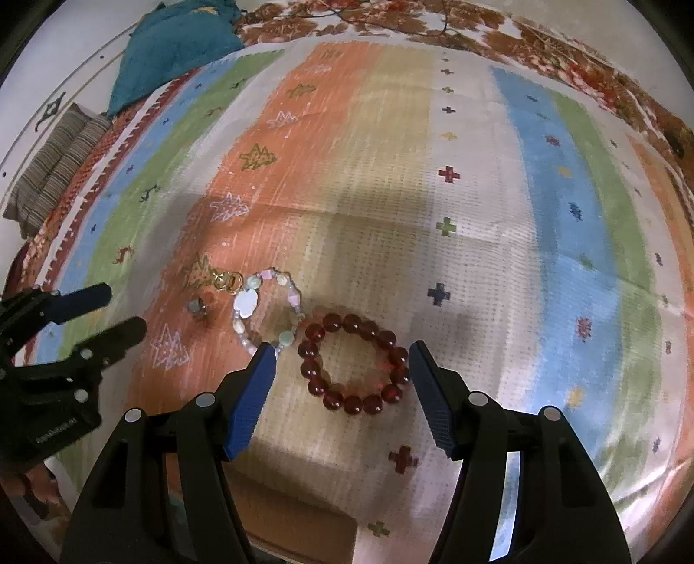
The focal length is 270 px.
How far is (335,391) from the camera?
0.160 meters

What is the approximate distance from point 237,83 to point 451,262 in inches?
17.11

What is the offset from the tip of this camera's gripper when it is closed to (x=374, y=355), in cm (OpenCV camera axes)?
(1.7, 1.0, 3.8)

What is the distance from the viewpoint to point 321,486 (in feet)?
0.453

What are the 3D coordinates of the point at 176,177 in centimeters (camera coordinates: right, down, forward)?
(-20.1, -12.5, 25.1)

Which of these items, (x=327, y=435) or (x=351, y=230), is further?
(x=351, y=230)

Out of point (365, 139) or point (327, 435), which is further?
point (365, 139)

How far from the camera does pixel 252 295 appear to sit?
189 millimetres

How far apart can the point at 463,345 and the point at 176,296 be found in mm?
225

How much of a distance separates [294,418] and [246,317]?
79mm

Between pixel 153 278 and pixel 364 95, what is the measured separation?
0.309m

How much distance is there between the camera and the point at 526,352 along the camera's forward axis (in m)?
0.152

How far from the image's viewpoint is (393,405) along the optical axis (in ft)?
0.504

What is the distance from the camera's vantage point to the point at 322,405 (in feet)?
0.522

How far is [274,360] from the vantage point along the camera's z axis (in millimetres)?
112

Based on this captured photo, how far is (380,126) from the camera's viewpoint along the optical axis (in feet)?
0.796

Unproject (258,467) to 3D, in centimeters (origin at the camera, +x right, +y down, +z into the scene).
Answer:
(-6.1, 12.7, 14.6)

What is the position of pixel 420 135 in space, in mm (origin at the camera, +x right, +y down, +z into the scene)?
(75, -150, 233)

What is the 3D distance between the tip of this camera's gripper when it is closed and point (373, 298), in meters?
0.061

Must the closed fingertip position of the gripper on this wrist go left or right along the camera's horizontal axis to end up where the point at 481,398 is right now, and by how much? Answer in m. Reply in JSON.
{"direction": "right", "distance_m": 0.043}

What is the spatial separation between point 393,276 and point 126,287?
25.9 cm

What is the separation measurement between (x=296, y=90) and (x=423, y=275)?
0.301 m

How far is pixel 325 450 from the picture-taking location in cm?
14.7

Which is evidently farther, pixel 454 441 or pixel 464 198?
pixel 464 198

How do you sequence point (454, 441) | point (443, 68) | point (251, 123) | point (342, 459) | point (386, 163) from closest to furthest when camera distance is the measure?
point (454, 441) < point (342, 459) < point (386, 163) < point (251, 123) < point (443, 68)

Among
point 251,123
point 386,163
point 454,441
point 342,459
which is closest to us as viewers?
point 454,441

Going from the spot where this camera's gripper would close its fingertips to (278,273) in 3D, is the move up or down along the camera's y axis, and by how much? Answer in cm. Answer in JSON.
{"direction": "up", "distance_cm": 4.4}
